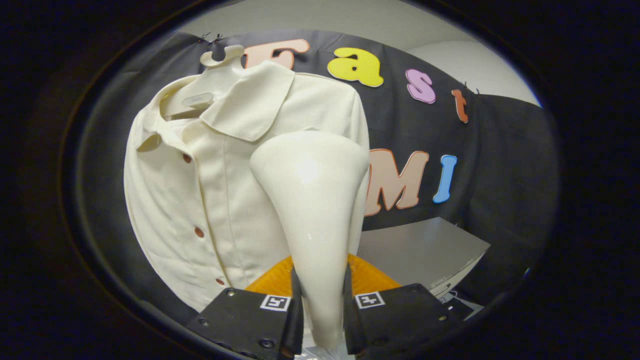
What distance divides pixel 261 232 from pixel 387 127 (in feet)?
1.92

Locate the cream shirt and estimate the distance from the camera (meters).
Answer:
[224, 190], 0.141 meters

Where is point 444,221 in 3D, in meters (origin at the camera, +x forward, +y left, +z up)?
(0.555, -0.535, -0.191)

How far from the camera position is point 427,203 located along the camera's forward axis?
67.8 cm

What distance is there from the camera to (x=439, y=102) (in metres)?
0.55

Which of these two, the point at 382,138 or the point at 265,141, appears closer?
the point at 265,141

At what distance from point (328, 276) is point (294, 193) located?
0.07 metres

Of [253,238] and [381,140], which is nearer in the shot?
[253,238]

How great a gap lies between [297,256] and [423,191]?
0.73m

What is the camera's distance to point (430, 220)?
1.879ft

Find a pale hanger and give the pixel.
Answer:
(230,65)

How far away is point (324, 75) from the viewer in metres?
0.45

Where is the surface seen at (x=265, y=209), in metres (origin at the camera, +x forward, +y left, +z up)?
(0.152, 0.059, -0.029)

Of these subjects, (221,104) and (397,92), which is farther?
(397,92)

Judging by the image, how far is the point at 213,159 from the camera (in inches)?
5.19

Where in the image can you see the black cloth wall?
(500, 150)

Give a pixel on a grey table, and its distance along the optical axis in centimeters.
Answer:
[425,250], 36.9 centimeters

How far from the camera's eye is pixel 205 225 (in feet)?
0.45

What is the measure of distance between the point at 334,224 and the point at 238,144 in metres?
0.12

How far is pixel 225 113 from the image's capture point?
12.2cm

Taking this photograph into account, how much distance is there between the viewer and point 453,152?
633 millimetres

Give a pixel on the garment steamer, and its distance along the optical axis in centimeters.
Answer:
(311, 200), 11.1 centimeters
